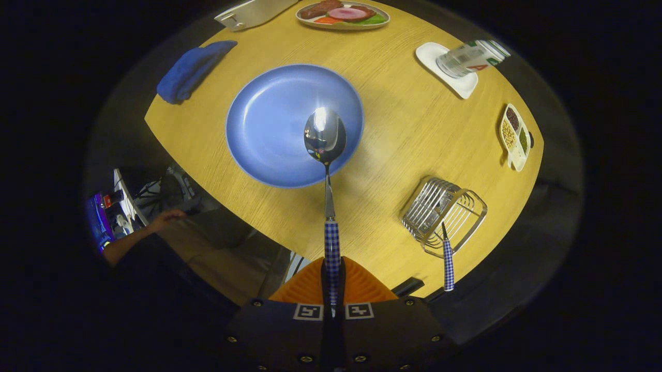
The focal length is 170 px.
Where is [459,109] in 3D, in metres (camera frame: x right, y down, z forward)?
(0.230, -0.177, 0.212)

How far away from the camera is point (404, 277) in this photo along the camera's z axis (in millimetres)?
318

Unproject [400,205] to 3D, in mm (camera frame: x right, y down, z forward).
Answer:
(108, 24, 268)

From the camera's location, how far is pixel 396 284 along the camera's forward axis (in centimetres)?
32.6

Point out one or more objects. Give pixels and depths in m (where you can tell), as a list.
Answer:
- spoon [326, 137]: 0.158 m
- folded blue cloth [192, 70]
- plate [269, 123]: 0.222 m
- wire cutlery holder [444, 212]
- wood-grain table [403, 129]: 0.231 m
- fork [448, 264]: 0.163 m

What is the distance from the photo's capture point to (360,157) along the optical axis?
245mm

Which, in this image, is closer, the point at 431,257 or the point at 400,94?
the point at 400,94

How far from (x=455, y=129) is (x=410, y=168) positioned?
0.426 feet

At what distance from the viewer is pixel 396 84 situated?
207mm

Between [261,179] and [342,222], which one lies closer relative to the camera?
[261,179]

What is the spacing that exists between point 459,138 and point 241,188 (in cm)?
39.7

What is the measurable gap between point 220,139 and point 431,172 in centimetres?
36.6

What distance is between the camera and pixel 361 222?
275 mm

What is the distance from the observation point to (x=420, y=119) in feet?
0.736

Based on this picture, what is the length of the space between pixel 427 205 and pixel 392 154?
0.102 meters

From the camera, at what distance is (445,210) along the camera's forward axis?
166 mm

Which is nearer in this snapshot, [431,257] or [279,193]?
[279,193]

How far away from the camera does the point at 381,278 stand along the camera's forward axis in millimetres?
318
